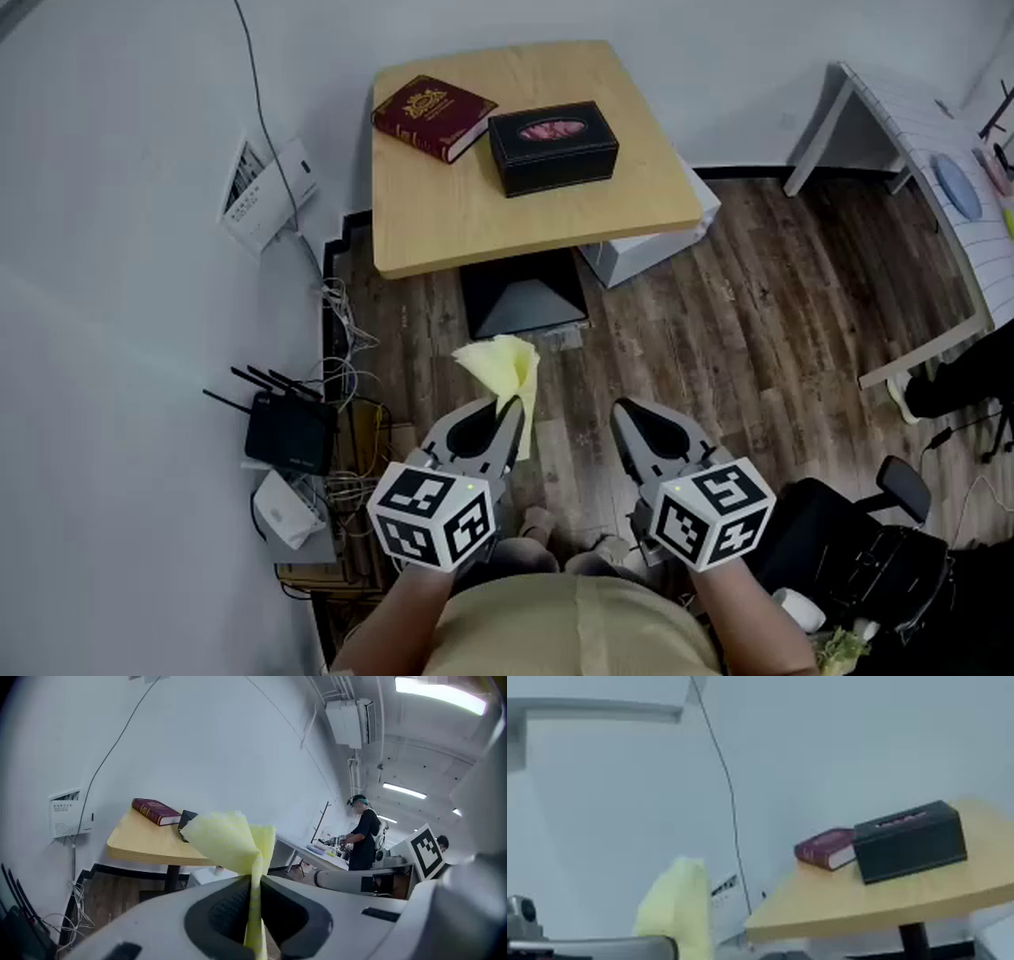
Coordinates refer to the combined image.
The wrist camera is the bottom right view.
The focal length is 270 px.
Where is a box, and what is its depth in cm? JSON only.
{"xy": [910, 842], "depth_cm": 45.4}
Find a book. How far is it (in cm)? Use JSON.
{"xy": [827, 849], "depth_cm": 67.5}
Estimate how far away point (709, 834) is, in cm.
117.9
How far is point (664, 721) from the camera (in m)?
1.08
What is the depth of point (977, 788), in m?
0.83
